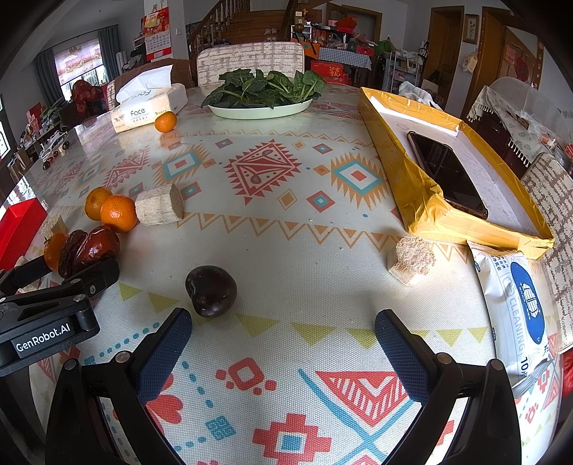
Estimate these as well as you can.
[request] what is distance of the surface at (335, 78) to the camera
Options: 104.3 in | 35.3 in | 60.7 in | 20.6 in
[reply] 60.7 in
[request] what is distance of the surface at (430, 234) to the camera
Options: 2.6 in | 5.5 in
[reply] 5.5 in
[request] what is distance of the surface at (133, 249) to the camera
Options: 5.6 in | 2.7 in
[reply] 5.6 in
